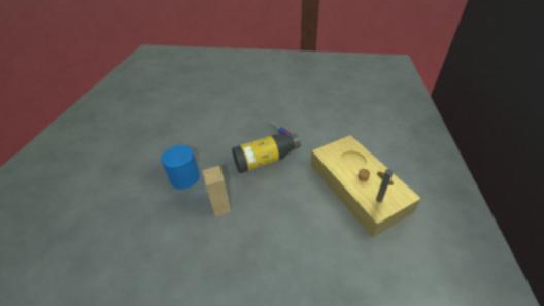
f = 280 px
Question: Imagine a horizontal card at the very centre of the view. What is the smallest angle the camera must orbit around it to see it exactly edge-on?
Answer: 44°

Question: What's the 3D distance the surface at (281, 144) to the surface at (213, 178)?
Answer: 157 mm

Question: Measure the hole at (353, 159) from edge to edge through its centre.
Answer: 46 mm

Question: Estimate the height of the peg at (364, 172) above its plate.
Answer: 11 mm

